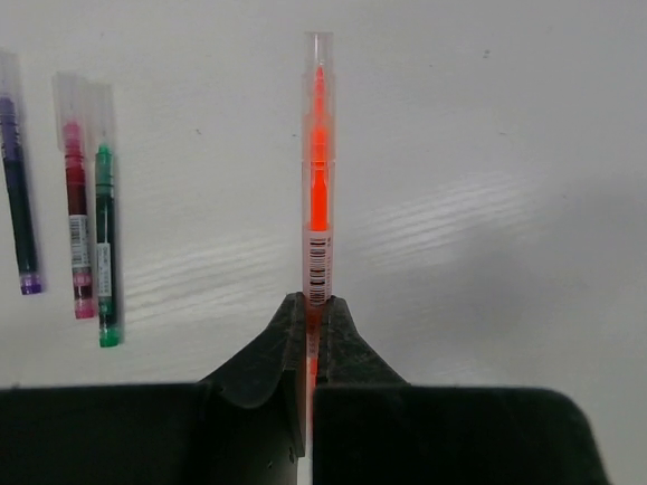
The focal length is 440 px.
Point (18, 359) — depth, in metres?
0.246
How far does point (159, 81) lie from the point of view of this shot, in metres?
0.261
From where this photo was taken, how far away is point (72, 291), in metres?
0.250
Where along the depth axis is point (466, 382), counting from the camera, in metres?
0.256
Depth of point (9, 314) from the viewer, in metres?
0.248
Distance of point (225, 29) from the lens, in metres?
0.266
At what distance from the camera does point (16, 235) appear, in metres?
0.247
